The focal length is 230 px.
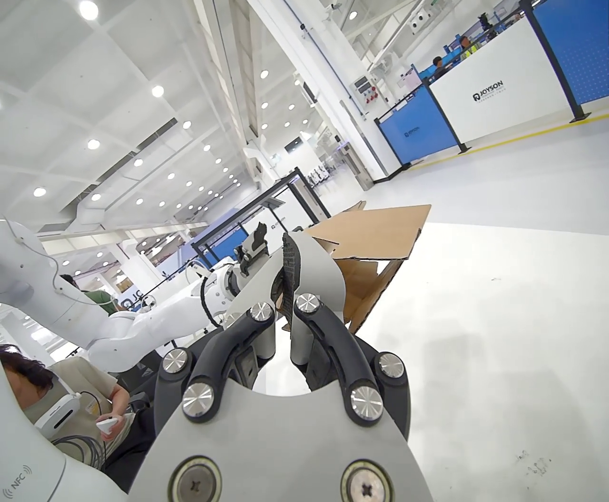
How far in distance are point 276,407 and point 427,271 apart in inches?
20.14

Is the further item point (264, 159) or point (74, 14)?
point (264, 159)

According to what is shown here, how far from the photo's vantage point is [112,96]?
3210 millimetres

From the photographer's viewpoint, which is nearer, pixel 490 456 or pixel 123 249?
pixel 490 456

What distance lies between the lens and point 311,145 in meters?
5.527

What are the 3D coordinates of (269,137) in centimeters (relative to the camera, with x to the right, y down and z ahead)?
(-62.1, -276.3, 586.5)

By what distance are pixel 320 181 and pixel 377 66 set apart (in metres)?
2.598

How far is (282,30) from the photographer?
300.5cm

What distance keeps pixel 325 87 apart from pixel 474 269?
12.397 ft

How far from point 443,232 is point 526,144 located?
2721 mm

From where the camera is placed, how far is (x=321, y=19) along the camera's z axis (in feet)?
10.038

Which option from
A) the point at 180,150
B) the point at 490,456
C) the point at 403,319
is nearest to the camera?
the point at 490,456

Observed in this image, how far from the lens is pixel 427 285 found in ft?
1.461

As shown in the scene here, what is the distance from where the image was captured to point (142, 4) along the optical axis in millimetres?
2518

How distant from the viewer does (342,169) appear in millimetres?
5011

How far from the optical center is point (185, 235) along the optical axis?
601.7 centimetres

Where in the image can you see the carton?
(381,229)

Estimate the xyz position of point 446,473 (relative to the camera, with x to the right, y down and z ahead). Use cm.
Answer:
(15.2, 22.4, 19.9)
